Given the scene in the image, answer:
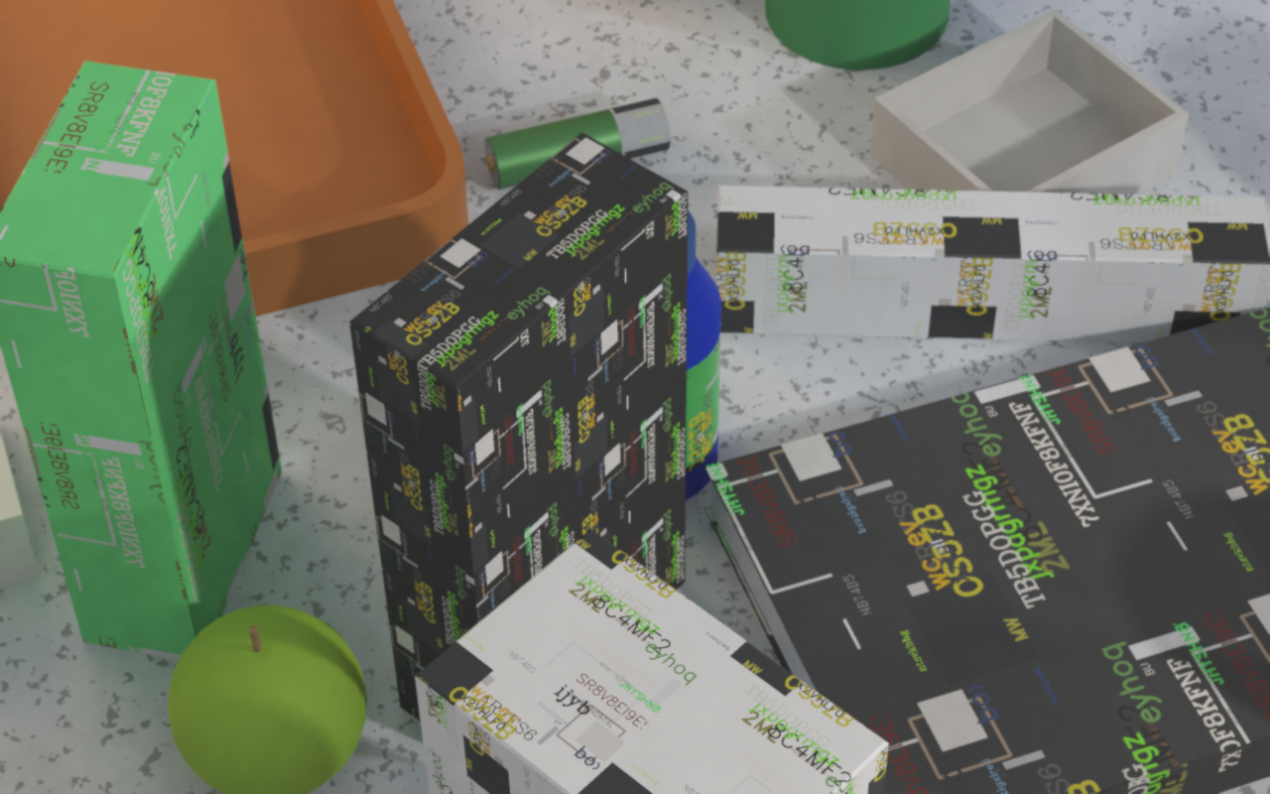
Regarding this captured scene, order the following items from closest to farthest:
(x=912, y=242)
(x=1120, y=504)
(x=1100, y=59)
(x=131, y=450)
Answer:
1. (x=131, y=450)
2. (x=1120, y=504)
3. (x=912, y=242)
4. (x=1100, y=59)

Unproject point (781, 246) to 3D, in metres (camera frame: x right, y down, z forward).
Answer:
(0.052, -0.054, 0.927)

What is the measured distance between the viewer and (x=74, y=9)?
42.59 inches

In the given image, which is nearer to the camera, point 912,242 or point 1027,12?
point 912,242

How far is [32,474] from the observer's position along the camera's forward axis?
3.003ft

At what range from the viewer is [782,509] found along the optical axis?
2.858 feet

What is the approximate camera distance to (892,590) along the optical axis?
848 mm

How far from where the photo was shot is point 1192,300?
934mm

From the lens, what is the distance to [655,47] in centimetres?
106.7

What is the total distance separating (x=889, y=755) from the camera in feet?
2.64

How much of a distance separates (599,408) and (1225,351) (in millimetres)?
267

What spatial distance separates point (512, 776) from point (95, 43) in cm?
51.2

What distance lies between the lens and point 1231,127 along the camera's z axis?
103.1 centimetres

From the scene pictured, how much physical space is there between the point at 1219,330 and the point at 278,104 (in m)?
0.38

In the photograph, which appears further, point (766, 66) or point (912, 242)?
point (766, 66)

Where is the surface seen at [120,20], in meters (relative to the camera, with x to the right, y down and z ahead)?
(-0.214, -0.156, 1.077)

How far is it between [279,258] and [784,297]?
185mm
